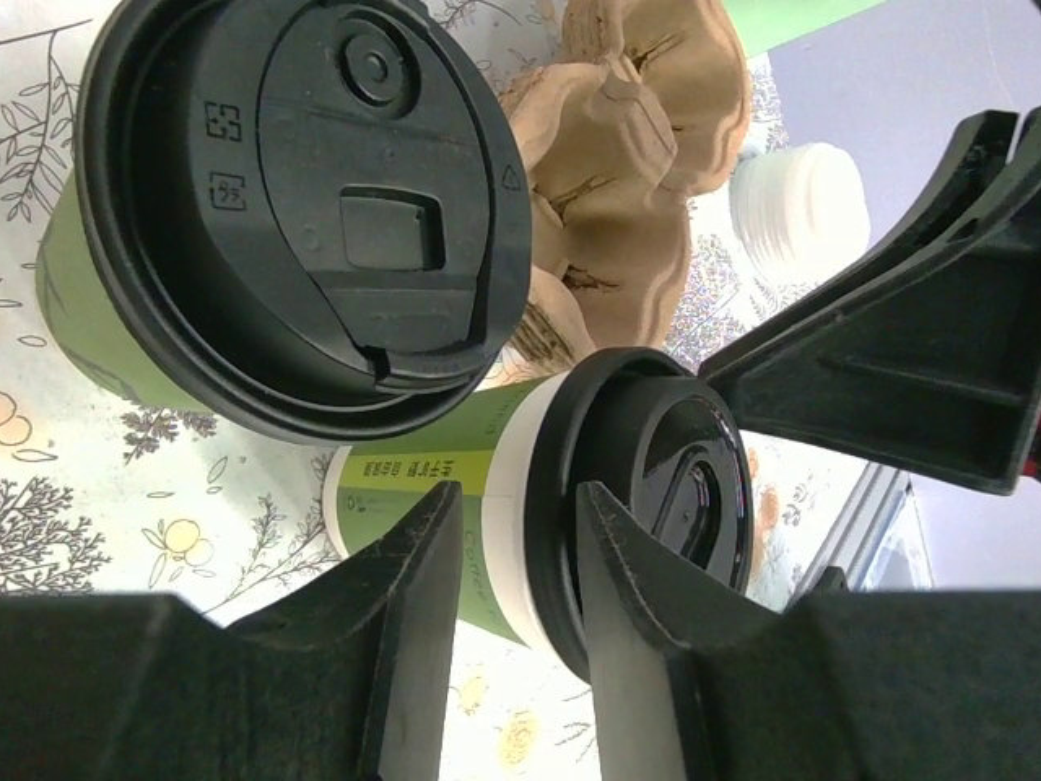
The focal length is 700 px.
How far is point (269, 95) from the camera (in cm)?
10.5
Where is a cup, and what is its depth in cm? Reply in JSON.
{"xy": [622, 423], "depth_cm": 16.4}
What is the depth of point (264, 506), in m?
0.227
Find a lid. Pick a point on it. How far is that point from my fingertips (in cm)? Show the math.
Where the fingertips would meet: at (522, 486), depth ≈ 14.9 cm
Lid: at (306, 196), depth ≈ 10.9 cm
Forward = object depth - fingertip depth = 10.9 - 14.9 = -4.0 cm
Right of the fingertips ≈ -3.3 cm
Down from the fingertips ≈ -5.0 cm
Distance = √(forward² + right² + down²) = √((-4.0)² + (-3.3)² + (-5.0)²) = 7.2 cm
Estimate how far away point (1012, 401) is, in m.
0.173
